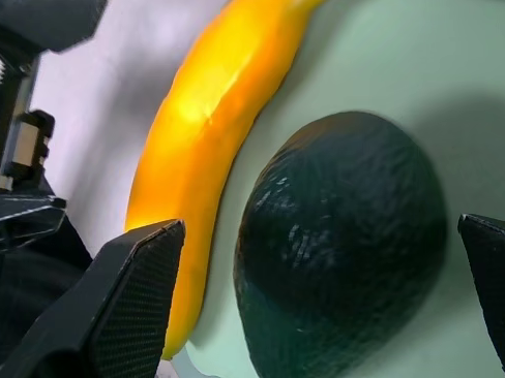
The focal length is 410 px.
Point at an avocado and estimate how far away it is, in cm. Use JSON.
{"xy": [344, 248], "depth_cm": 9.3}
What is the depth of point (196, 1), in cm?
23.5
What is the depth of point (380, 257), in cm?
9.3
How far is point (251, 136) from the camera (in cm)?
18.1
